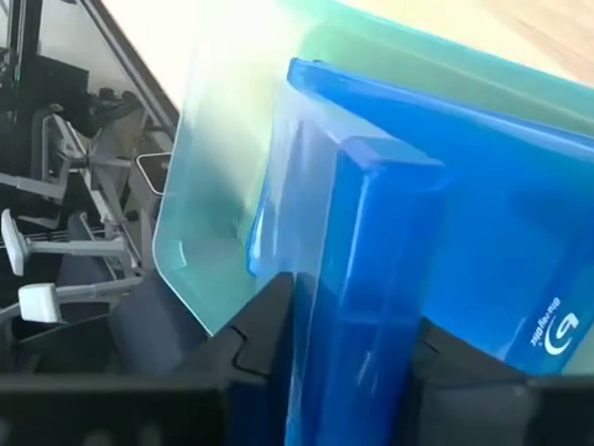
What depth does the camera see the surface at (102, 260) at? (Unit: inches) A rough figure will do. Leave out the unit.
57
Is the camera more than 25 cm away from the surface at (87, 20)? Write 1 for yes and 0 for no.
1
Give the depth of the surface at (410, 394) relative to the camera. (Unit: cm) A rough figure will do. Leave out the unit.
7
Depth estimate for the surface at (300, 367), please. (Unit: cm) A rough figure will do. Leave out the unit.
8
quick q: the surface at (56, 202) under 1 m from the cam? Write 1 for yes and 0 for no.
0
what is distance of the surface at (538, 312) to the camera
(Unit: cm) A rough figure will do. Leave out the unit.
14
